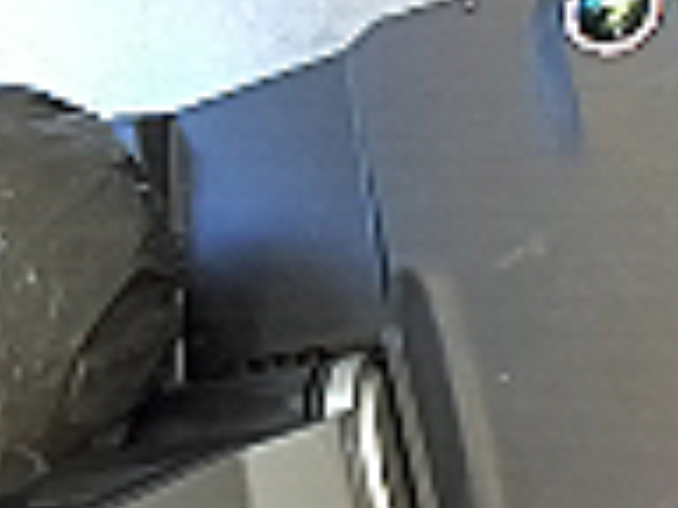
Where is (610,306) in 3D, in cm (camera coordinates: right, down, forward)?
(16.0, 3.1, 37.4)

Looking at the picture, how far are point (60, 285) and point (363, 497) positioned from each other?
0.603 ft

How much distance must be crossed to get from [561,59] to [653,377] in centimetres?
20.1

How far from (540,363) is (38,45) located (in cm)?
85.3

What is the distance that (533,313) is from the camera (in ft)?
1.267

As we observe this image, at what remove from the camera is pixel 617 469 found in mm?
358

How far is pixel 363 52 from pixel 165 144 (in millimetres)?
210

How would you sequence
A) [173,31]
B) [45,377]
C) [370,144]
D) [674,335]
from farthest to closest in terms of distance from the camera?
[173,31]
[370,144]
[674,335]
[45,377]

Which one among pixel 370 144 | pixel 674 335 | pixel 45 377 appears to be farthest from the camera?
pixel 370 144

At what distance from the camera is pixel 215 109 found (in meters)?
0.564

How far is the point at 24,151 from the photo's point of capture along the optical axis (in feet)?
1.017

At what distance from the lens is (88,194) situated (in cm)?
32.9

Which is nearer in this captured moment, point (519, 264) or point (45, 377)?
point (45, 377)

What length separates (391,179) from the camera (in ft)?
1.420

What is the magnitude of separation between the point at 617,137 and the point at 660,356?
133 mm

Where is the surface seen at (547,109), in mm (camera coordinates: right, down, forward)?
(131, -91, 403)

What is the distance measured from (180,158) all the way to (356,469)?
343mm

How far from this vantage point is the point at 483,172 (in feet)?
1.346

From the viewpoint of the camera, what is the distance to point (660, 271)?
1.208 feet

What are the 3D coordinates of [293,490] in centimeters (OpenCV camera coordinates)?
(-2.0, 10.6, 28.3)

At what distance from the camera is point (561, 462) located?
36.7 centimetres

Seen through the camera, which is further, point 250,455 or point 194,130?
point 194,130

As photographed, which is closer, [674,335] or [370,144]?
[674,335]
